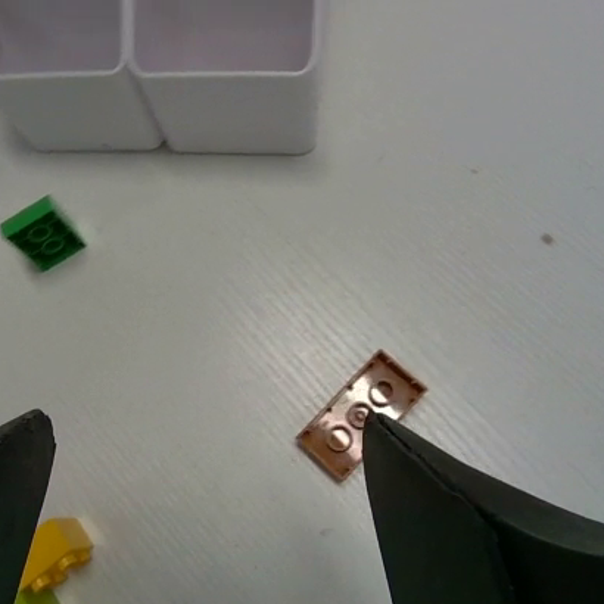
In image terms, which way, left or right, should the gripper shift to go from the brown lego near (x=383, y=389) over to the green lego near (x=40, y=229)?
=> Left.
After a 90-degree counterclockwise rotation of the image, is the green lego near (x=40, y=229) positioned below or above the brown lego near (x=383, y=389)?
=> Below.
